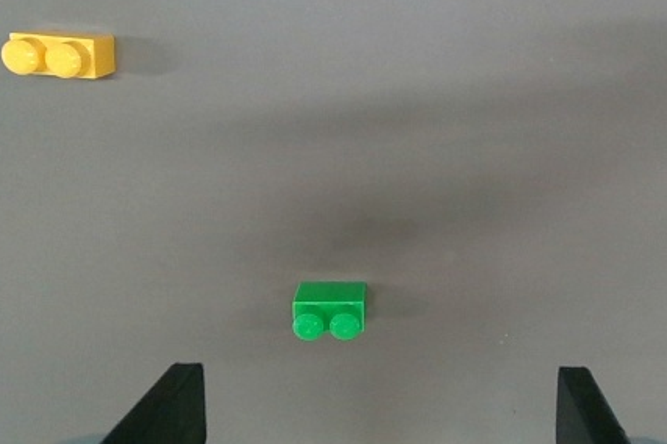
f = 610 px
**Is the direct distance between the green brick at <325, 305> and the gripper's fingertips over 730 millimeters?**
no

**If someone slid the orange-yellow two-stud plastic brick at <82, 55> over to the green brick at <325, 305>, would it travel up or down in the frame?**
down

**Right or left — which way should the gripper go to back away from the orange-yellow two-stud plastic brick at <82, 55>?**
right

